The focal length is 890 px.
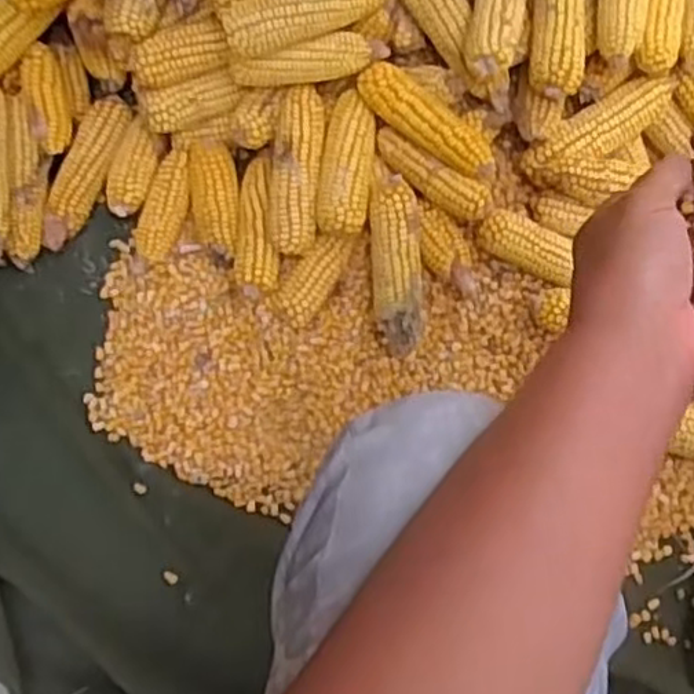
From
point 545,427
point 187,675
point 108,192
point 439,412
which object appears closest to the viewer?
point 545,427

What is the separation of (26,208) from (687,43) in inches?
24.72

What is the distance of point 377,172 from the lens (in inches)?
31.86

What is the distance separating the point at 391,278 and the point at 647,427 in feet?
1.534

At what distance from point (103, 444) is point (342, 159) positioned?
1.112ft

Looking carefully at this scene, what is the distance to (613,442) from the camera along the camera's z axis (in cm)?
32.9

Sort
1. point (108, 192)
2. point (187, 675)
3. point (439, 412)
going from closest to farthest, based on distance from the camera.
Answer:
point (439, 412) → point (187, 675) → point (108, 192)

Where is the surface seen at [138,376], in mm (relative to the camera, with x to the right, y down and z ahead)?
(-191, 27, 846)

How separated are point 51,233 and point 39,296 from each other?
6.1 centimetres

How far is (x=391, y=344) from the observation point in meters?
0.816

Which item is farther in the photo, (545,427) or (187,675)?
(187,675)

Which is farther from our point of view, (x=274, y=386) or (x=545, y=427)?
(x=274, y=386)

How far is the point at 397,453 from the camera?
37.5cm

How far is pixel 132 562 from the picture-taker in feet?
2.671

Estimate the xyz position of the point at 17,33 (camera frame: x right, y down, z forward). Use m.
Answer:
(-0.293, -0.281, 0.817)

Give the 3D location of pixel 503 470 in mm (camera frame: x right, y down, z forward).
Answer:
(58, 46, 328)

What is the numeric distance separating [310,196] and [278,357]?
15.1cm

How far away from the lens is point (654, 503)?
0.825m

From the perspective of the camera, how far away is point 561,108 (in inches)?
30.33

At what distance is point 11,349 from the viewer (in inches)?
33.84

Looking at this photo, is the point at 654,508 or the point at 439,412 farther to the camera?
the point at 654,508

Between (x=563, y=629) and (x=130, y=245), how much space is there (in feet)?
2.200

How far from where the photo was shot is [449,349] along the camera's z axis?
82.2 cm
